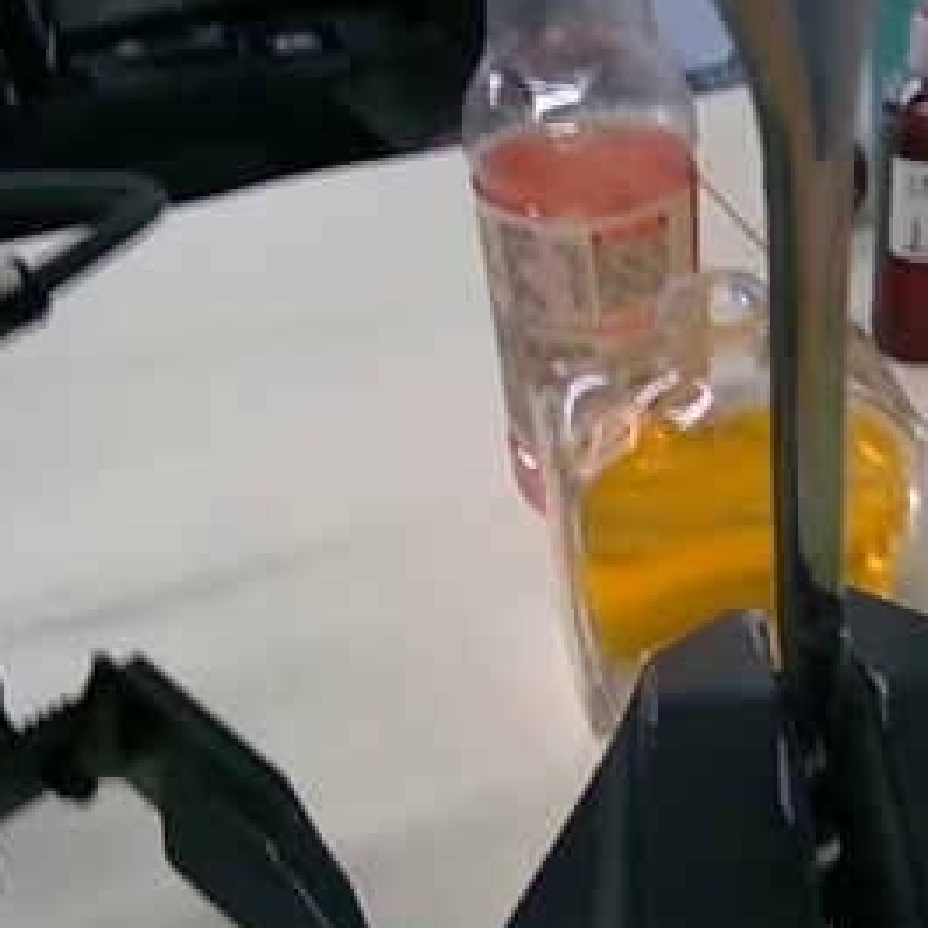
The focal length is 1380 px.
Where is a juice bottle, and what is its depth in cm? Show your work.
Location: (576, 106)
Edges: (470, 163), (692, 130)
Apparent span = √((692 − 470)² + (163 − 130)²) = 224 px
True span ≈ 5.8 cm
Distance = focal length × true span / apparent span = 1380 × 5.8 / 224 = 35.7 cm
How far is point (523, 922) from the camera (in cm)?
6.9
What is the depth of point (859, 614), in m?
0.081
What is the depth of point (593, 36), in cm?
34.1
